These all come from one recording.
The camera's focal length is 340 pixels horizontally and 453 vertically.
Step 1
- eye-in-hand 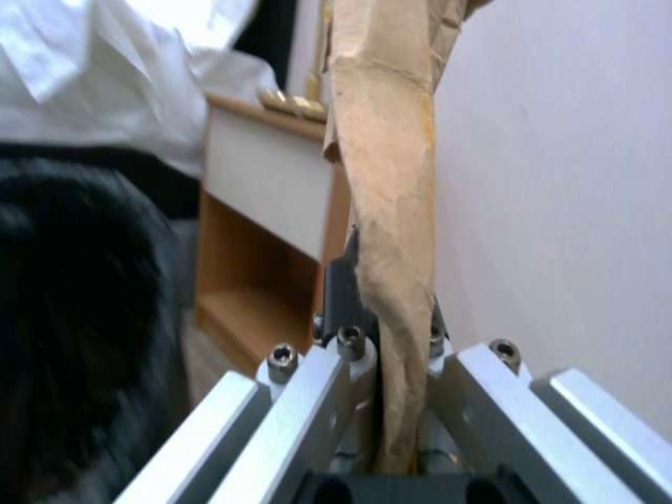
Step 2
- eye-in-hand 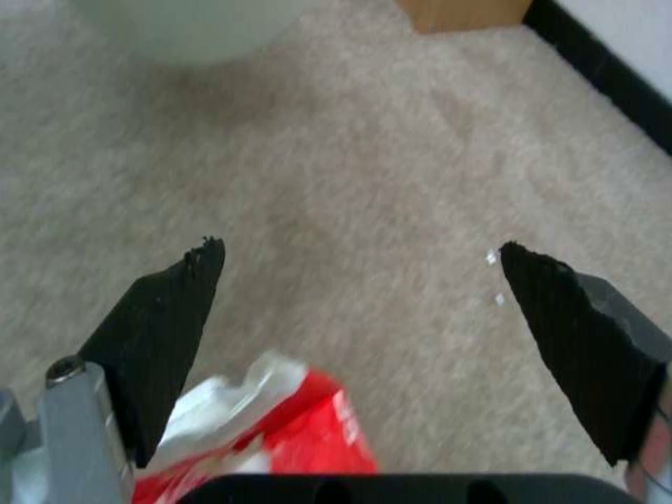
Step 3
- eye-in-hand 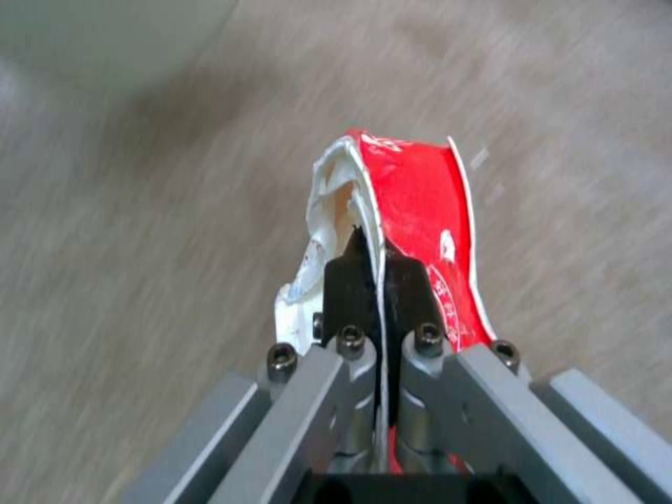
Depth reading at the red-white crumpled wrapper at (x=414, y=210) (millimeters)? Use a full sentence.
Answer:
The picture puts the red-white crumpled wrapper at (x=414, y=210) at a depth of 148 mm.
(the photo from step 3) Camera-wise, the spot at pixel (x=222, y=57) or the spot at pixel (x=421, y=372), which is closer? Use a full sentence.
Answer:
Checking the spot at pixel (x=222, y=57) against the spot at pixel (x=421, y=372), the one with less depth is the spot at pixel (x=421, y=372).
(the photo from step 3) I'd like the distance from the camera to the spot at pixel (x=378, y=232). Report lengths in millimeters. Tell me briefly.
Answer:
The spot at pixel (x=378, y=232) sits 125 mm from the camera.
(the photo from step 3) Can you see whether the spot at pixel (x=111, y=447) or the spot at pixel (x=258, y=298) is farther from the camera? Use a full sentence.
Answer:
Of the spot at pixel (x=111, y=447) and the spot at pixel (x=258, y=298), the one farther from the camera is the spot at pixel (x=258, y=298).
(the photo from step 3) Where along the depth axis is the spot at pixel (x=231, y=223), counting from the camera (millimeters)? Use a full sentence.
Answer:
Measured from the camera, the spot at pixel (x=231, y=223) is 238 mm away.
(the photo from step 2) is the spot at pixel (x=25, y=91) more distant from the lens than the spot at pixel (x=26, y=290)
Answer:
Yes.
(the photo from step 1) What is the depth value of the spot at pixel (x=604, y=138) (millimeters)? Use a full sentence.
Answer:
Seen from the camera, the spot at pixel (x=604, y=138) lies at a depth of 584 mm.
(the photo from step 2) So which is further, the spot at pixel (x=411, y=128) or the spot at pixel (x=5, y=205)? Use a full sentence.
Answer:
Depth comparison of the spot at pixel (x=411, y=128) and the spot at pixel (x=5, y=205): the farther is the spot at pixel (x=411, y=128).
